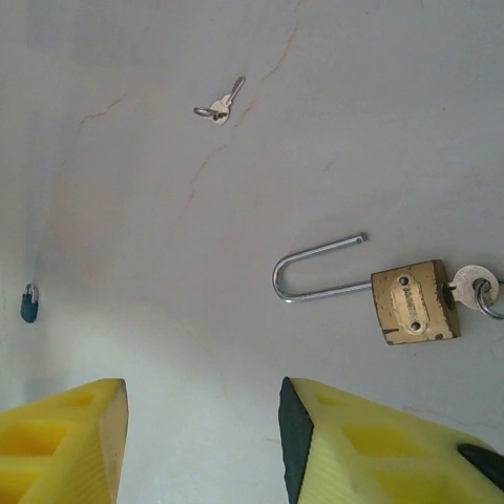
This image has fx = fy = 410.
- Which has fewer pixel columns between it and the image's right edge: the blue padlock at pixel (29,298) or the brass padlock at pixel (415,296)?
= the brass padlock
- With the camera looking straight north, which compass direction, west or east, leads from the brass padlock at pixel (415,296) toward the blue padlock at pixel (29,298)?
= west
